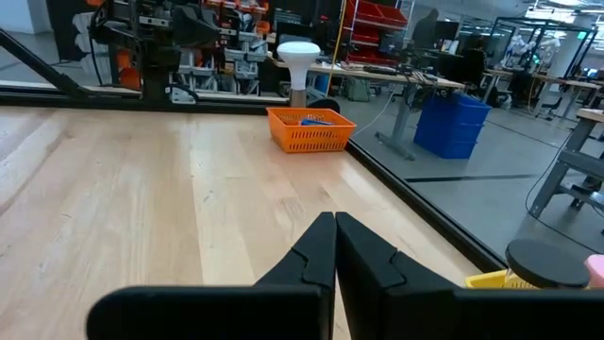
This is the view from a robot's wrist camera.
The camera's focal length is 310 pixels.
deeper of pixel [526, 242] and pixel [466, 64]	Pixel [466, 64].
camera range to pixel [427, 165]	296.4 cm.
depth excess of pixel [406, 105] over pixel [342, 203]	258.9 cm.
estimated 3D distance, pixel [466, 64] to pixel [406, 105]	111.5 cm.
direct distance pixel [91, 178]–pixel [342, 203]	33.7 cm.
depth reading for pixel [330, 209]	42.0 cm.
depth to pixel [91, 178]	39.5 cm.
